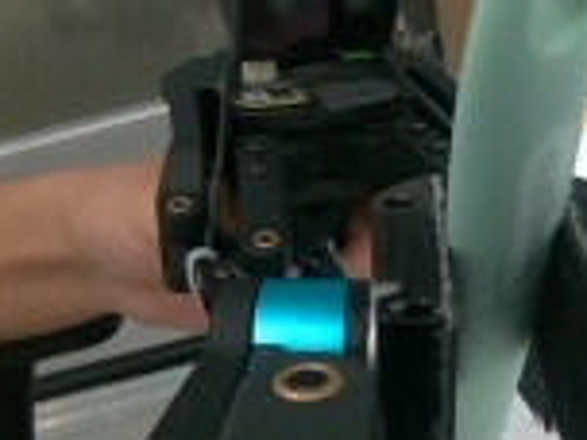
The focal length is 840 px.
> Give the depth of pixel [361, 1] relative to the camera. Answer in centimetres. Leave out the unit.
22.0
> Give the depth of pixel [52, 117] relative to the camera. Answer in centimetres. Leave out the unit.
272.6
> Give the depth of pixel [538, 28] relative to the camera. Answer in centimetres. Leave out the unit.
7.9
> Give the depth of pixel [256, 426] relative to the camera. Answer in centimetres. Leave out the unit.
6.3
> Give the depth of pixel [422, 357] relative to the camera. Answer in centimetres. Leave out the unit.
7.7
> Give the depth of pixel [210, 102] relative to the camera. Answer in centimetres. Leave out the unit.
22.5
